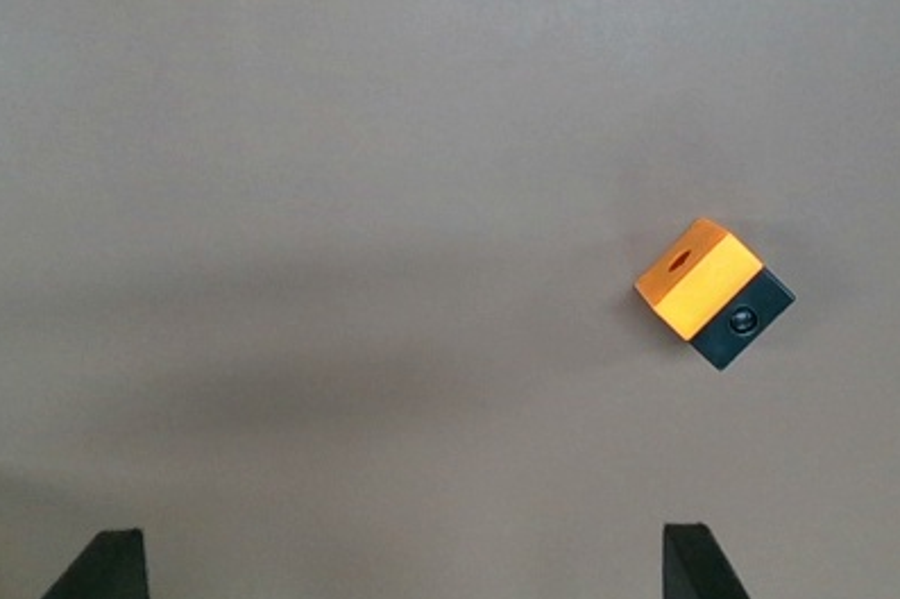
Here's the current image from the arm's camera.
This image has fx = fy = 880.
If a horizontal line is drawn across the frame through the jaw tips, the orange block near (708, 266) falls above it.
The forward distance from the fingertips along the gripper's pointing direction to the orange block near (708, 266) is 16 inches.
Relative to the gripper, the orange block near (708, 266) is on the right.
